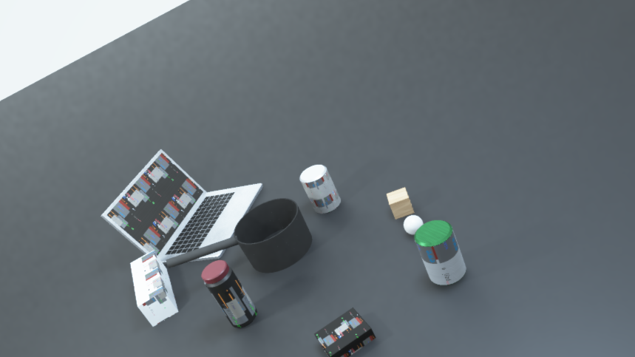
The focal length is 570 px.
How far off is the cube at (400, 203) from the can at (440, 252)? Somewhere around 0.9 feet.
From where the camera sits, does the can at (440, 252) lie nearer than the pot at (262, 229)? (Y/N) Y
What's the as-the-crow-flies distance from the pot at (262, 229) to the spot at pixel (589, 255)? Roughly 2.5 feet.
